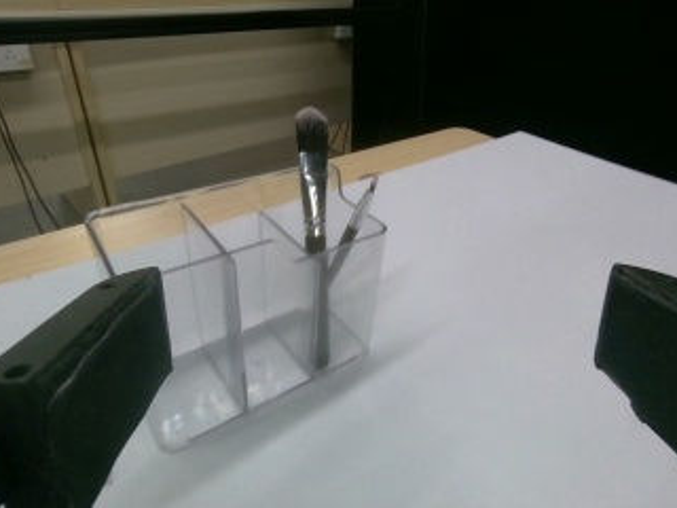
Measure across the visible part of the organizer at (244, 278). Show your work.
Physical size: about 10.9 cm
Edge pixels: (224, 191), (287, 391)
Size in the image = sqrt((287 - 224)^2 + (391 - 191)^2) = 210 px
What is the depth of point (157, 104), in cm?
139.1
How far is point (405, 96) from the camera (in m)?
1.46
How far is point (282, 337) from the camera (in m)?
0.22
